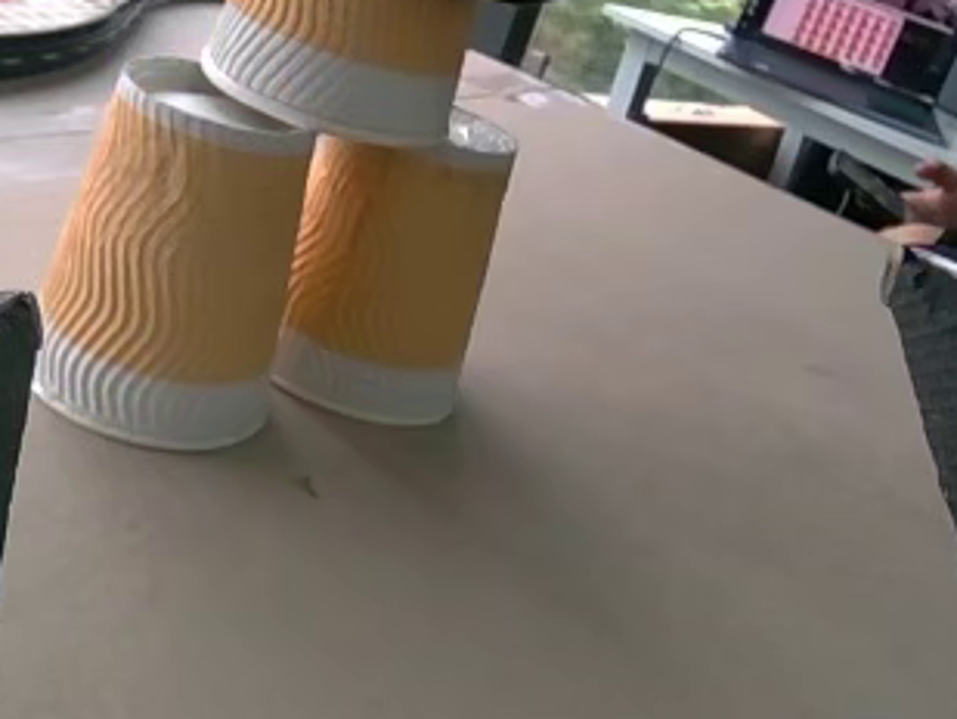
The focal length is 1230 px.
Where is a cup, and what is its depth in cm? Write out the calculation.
Position in the image: (171, 268)
Edge pixels: (139, 444), (202, 71)
Apparent span = √((202 − 139)² + (444 − 71)²) = 378 px
True span ≈ 10.2 cm
Distance from the camera = focal length × true span / apparent span = 1230 × 10.2 / 378 = 33.2 cm
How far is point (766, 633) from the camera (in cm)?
30.4
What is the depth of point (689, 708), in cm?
26.6
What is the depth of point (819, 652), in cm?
30.4
